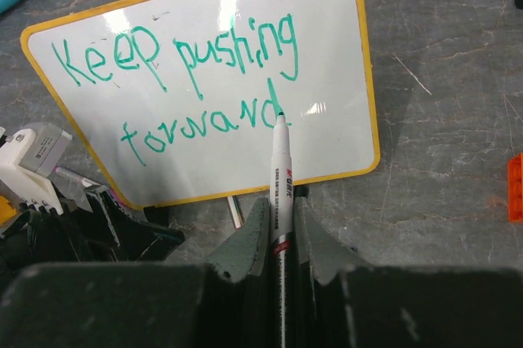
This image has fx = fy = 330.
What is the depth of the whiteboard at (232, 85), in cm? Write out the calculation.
True span ≈ 29.8 cm
Opposite edges: (64, 112), (370, 63)
Span in pixels = √((370 - 64)² + (112 - 63)²) = 310 px
Distance = focal length · true span / span in pixels = 330 · 29.8 / 310 = 31.7 cm
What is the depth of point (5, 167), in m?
0.242
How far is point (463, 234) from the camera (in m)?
0.330
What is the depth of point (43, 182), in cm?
25.0
